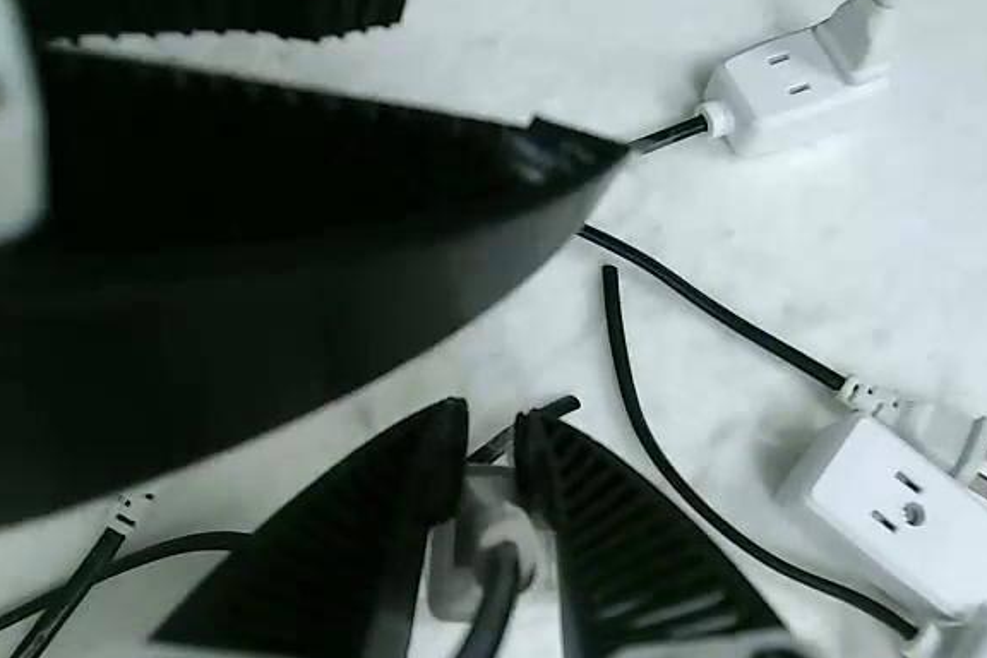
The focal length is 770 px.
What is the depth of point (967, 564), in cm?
18.3
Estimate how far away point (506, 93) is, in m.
0.245
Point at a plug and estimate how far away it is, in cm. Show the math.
Pixel: (936, 550)
Edge pixels: (870, 575), (950, 479)
Size in the image = √((950 - 870)² + (575 - 479)²) = 125 px
Real size ≈ 3.1 cm
Depth = focal length · real size / size in the image = 770 · 3.1 / 125 = 19.1 cm
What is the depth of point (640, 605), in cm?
8.7
